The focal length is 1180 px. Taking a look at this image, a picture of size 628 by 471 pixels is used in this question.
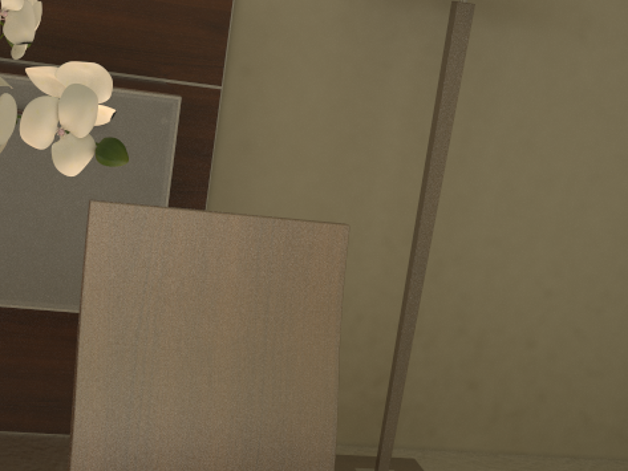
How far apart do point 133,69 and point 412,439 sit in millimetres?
1431

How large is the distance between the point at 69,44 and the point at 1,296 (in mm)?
708

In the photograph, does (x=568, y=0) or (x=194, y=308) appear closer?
(x=194, y=308)

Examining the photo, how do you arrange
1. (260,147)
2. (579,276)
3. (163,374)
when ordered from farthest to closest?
(579,276)
(260,147)
(163,374)

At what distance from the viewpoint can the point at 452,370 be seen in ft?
12.0

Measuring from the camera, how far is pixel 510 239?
359 centimetres

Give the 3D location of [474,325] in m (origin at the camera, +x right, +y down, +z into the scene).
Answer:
(0.49, 0.28, 3.63)

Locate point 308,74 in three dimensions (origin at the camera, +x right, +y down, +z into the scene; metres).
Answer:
(-0.02, -0.45, 3.33)

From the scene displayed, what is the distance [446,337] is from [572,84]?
2.79ft

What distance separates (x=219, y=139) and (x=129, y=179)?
0.48 meters

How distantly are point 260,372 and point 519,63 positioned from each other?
2.13 metres

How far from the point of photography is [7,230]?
2.84 meters

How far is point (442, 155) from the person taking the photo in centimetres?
312

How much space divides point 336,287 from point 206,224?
0.66 feet

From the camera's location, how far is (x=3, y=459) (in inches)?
123

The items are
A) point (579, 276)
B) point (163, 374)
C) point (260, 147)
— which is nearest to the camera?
point (163, 374)

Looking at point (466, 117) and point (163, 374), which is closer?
point (163, 374)

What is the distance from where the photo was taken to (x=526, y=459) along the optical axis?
374 cm

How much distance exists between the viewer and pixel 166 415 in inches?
59.8

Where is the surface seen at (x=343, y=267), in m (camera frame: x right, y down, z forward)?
(0.04, 0.04, 1.61)

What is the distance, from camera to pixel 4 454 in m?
3.16

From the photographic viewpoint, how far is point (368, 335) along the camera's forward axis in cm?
355
